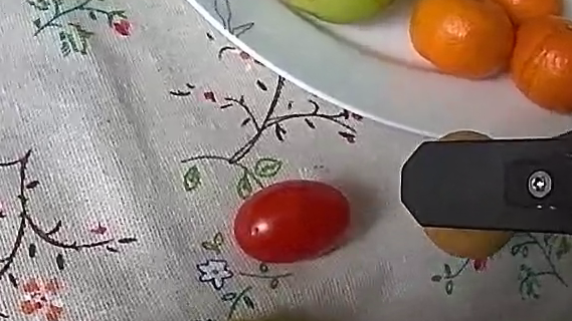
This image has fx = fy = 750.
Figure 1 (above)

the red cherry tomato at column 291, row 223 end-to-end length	0.030 m
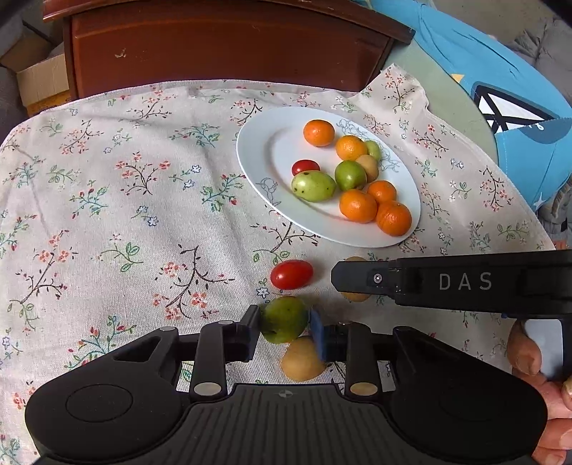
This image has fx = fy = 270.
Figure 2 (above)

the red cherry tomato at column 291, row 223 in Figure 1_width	0.020 m
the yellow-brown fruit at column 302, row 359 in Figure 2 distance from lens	0.140 m
